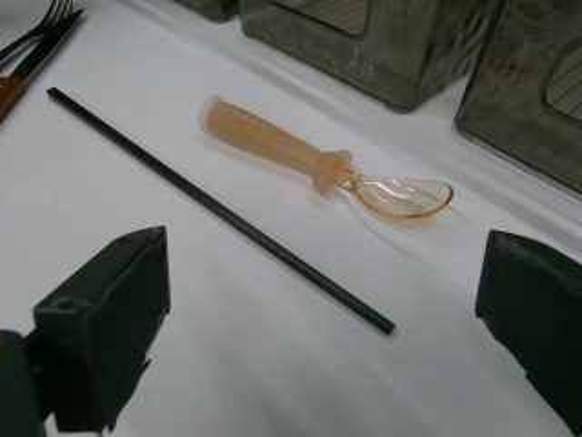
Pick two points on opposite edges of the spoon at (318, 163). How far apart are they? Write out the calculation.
True size ≈ 13.1 cm
Endpoints: (200, 118), (439, 210)
Size in the image = √((439 − 200)² + (210 − 118)²) = 256 px
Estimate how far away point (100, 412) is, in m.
0.06
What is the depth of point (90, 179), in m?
0.20
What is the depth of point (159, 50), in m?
0.28
